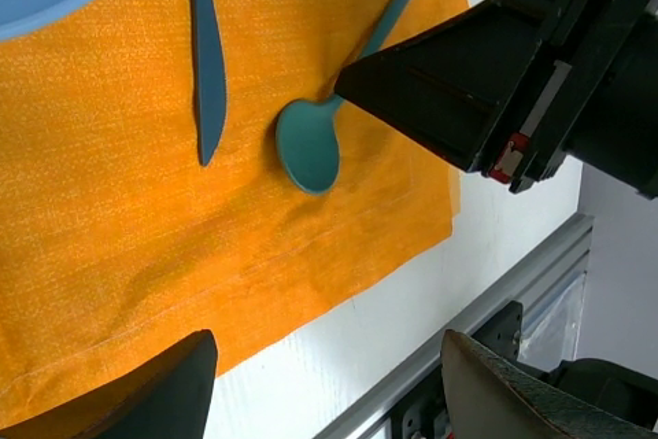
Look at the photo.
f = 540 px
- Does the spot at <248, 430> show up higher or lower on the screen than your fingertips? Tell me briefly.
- The spot at <248, 430> is lower in the photo.
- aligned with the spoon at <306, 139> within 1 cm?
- no
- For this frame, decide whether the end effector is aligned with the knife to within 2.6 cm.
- no
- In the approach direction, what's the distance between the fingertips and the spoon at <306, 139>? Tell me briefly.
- 12.7 cm more.
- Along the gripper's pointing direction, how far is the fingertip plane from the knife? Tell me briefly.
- Around 10.6 cm forward.
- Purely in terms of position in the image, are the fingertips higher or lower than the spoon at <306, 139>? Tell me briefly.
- In the image, the fingertips appear lower than the spoon at <306, 139>.
